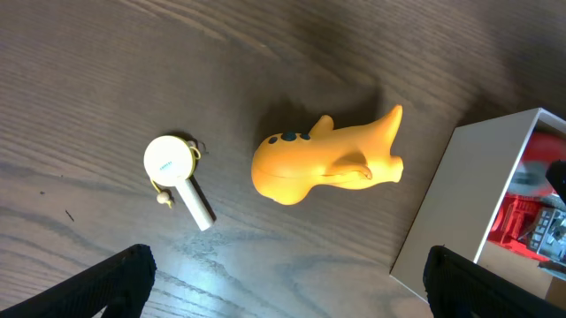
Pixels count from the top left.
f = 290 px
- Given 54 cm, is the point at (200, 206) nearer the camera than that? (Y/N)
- Y
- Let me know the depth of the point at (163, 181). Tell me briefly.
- Looks like 28.3 cm.
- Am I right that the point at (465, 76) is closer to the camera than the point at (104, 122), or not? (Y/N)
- N
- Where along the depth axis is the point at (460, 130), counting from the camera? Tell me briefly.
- It's 32.0 cm away.
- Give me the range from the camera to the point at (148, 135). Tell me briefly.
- Close to 29.5 cm.
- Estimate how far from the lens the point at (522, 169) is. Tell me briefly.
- 24.4 cm.
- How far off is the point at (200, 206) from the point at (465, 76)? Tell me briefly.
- 33.6 cm
